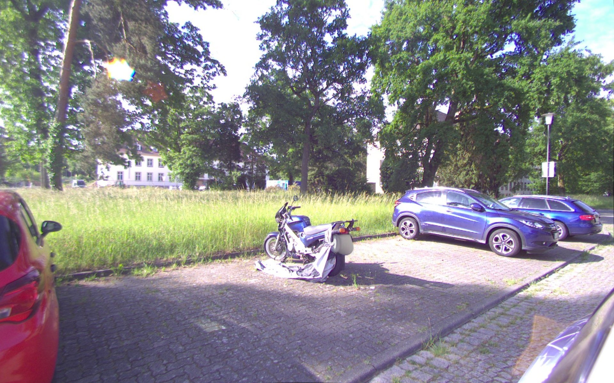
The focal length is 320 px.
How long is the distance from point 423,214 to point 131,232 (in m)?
7.54

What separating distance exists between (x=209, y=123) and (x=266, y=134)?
78.9 feet

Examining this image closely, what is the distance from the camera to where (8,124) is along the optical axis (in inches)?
893

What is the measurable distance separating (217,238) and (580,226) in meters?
11.3

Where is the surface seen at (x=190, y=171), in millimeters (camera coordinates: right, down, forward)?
(-16203, -2239, 45608)

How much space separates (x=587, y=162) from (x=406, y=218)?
177ft

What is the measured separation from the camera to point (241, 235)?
7.43m

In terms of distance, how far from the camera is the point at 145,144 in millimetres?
27640

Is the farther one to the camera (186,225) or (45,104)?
(45,104)

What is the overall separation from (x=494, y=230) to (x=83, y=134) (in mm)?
19407

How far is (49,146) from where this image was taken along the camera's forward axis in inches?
767

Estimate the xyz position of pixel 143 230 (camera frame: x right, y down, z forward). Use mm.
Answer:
(-3276, 843, 6529)

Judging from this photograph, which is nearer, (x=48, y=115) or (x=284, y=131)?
(x=48, y=115)

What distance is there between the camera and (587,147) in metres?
47.1

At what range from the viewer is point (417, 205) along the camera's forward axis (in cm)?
944

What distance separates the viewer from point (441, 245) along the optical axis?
8.71 meters

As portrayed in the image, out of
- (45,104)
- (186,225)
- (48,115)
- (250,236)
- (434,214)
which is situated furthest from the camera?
(45,104)

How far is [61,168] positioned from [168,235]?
78.1ft

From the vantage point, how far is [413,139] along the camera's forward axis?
1159 inches

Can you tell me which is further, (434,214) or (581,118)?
(581,118)

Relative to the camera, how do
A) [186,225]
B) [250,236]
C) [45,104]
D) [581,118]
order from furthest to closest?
1. [581,118]
2. [45,104]
3. [250,236]
4. [186,225]

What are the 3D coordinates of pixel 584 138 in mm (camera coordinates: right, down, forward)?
(46628, -7913, 52560)

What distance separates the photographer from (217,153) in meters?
52.2
